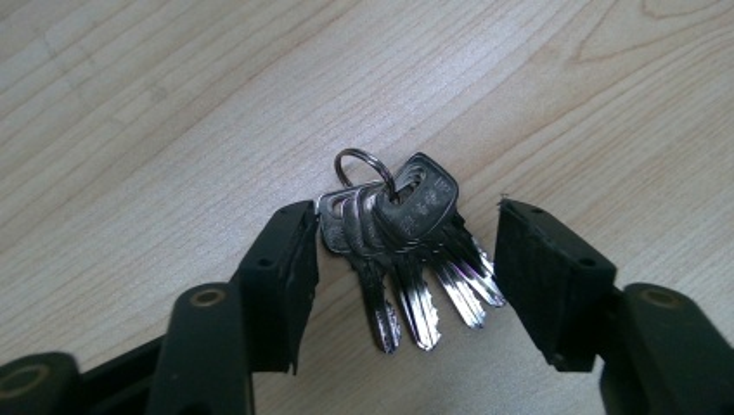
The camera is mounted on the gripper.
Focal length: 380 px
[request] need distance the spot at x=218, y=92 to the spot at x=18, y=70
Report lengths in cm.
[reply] 6.4
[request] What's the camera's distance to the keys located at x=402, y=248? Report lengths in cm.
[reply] 11.1
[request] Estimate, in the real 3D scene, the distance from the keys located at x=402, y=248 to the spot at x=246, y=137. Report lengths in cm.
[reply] 5.9
